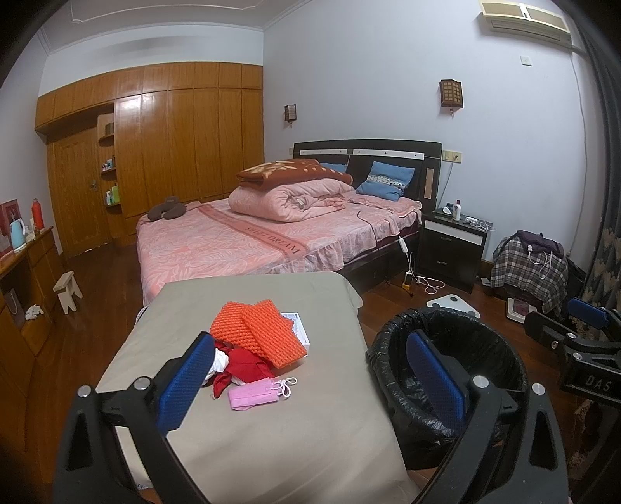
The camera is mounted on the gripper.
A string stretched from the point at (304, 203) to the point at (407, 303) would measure 0.89 metres.
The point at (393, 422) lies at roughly 0.29 metres from the camera.
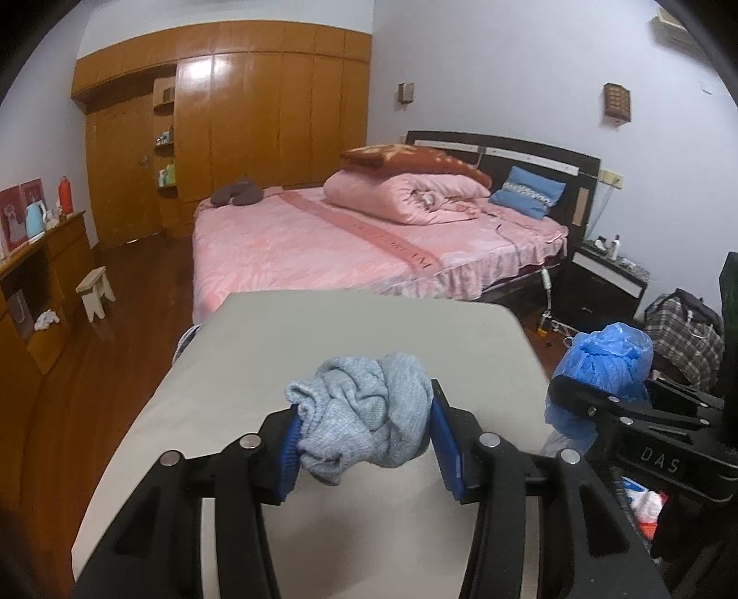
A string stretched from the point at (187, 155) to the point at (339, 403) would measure 3.18 metres.
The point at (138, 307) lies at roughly 1.40 metres from the camera.
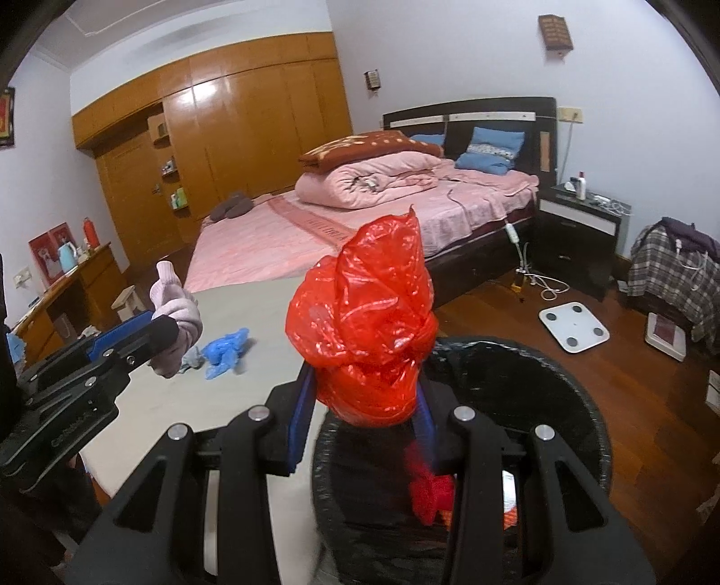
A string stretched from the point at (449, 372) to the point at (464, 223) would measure 0.98 metres.
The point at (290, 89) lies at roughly 2.62 metres from the camera.
